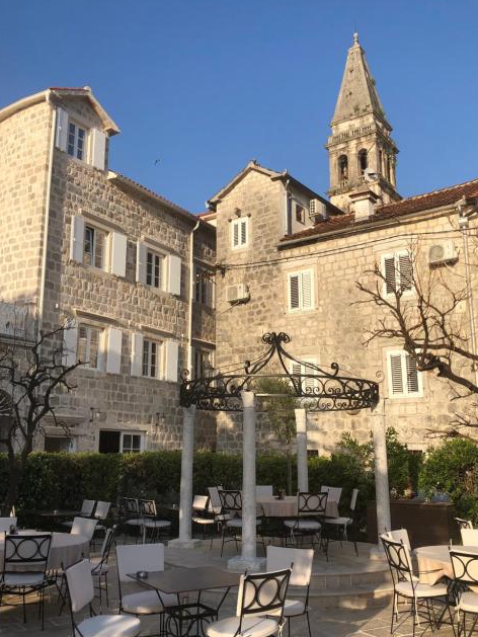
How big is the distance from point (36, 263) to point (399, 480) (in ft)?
33.9

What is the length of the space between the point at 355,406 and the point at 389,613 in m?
3.04

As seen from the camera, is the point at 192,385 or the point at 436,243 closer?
the point at 192,385

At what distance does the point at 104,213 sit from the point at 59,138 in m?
2.35

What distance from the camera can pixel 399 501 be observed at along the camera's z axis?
35.6 feet

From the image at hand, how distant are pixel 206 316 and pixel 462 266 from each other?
8.44m

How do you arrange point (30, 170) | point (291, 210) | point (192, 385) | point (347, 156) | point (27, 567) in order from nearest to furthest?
point (27, 567)
point (192, 385)
point (30, 170)
point (291, 210)
point (347, 156)

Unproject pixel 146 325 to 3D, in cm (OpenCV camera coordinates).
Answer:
(-277, 21, 1783)

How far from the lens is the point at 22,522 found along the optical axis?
10711mm

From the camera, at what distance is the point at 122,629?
456cm

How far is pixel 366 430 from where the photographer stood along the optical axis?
54.4 feet

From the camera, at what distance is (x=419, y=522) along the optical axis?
414 inches

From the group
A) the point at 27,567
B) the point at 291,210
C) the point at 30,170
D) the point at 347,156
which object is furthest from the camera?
the point at 347,156

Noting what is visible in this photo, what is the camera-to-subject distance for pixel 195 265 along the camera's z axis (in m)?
20.4

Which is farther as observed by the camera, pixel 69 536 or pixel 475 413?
pixel 475 413

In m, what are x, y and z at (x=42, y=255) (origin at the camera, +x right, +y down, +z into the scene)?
(-4.99, -1.59, 15.03)

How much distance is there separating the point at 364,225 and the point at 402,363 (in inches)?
162

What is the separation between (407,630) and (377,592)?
1191 millimetres

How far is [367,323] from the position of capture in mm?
17105

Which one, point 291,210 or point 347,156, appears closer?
point 291,210

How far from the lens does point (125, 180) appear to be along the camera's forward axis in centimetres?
1750

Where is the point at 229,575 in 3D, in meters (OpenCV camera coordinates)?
(-0.09, 2.30, 5.37)

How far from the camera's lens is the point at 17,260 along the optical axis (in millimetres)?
15306
